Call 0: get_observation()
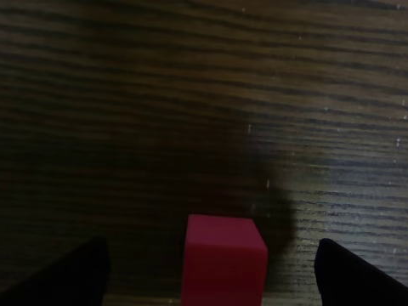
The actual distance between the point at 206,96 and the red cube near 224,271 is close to 6.3 cm.
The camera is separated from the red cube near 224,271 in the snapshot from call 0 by 8.5 cm.
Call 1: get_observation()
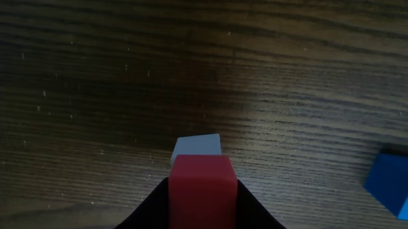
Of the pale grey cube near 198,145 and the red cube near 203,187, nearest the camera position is the red cube.
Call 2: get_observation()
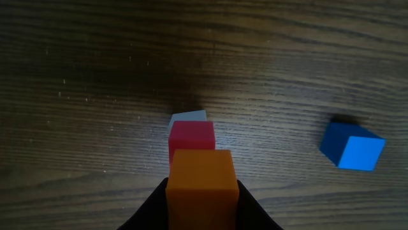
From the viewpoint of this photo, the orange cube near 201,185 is 7.5 cm away.
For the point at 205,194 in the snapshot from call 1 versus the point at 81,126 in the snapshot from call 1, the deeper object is the point at 81,126 in the snapshot from call 1.
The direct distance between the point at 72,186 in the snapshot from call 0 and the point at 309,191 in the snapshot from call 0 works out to 9.6 cm.
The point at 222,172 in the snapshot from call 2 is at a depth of 8.3 cm.
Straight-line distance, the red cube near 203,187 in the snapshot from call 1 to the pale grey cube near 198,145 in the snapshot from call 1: 4.2 cm.
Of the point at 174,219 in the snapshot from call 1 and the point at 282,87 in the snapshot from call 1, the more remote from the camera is the point at 282,87 in the snapshot from call 1.
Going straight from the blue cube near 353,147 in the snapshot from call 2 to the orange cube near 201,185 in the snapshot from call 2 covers 12.5 cm.
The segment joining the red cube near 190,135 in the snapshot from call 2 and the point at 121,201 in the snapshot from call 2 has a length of 12.4 cm.
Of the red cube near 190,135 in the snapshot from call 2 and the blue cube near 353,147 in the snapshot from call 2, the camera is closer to the red cube.
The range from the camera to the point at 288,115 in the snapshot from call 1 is 12.3 cm.
